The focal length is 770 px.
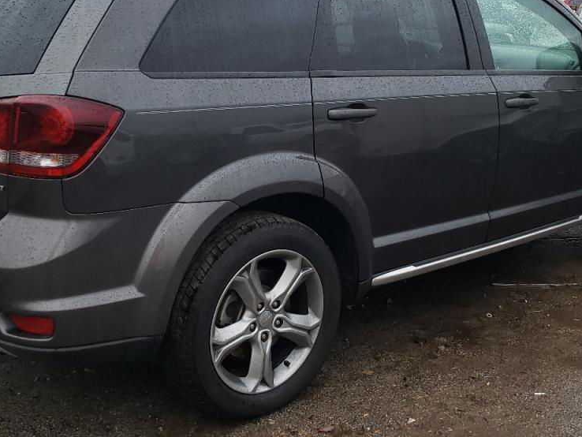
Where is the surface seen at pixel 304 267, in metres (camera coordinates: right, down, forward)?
(0.05, 0.19, 3.15)

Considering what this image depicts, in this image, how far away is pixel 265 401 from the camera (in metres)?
3.13

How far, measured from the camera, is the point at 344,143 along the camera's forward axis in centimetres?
319

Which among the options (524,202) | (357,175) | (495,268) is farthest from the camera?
(495,268)

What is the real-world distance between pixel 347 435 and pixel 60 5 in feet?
6.33

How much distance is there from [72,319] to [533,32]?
2961mm

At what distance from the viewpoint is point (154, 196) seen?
266 centimetres

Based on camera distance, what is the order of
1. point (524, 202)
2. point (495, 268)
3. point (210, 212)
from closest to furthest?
point (210, 212) < point (524, 202) < point (495, 268)

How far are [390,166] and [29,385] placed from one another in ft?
6.03

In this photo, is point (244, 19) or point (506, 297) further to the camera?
point (506, 297)

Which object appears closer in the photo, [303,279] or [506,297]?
[303,279]

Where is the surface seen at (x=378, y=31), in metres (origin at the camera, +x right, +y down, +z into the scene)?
(0.39, -0.84, 3.43)

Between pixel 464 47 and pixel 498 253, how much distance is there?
1948mm

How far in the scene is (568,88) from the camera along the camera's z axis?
13.9 ft

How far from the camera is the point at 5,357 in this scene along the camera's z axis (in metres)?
3.66

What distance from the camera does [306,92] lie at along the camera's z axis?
3074 mm

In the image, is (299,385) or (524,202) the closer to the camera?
(299,385)

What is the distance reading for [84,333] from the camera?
264 cm

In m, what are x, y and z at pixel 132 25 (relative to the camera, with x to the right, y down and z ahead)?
(-0.56, -0.67, 2.66)

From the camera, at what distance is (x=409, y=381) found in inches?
137

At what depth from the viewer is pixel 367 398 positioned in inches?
131

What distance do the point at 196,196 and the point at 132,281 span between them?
1.20 feet

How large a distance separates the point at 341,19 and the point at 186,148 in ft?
3.36
